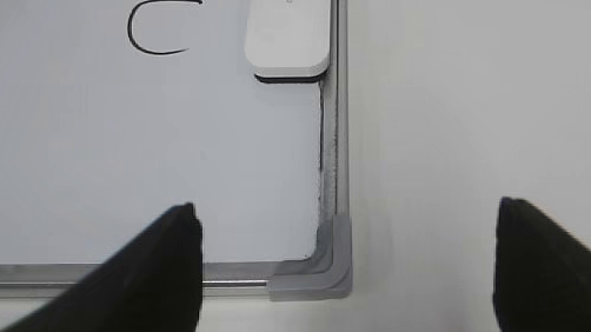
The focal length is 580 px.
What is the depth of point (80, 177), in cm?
37.7
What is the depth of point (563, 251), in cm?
9.6
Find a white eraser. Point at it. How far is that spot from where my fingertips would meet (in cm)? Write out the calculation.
Where the fingertips would meet: at (346, 240), depth: about 12.1 cm
White eraser: at (287, 41), depth: about 41.5 cm
Forward = object depth - fingertip depth = 41.5 - 12.1 = 29.4 cm
Right of the fingertips: about -4.5 cm
Down from the fingertips: about -8.2 cm
Total distance = sqrt(forward^2 + right^2 + down^2) = sqrt(29.4^2 + (-4.5)^2 + (-8.2)^2) = 30.9 cm
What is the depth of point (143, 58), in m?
0.438
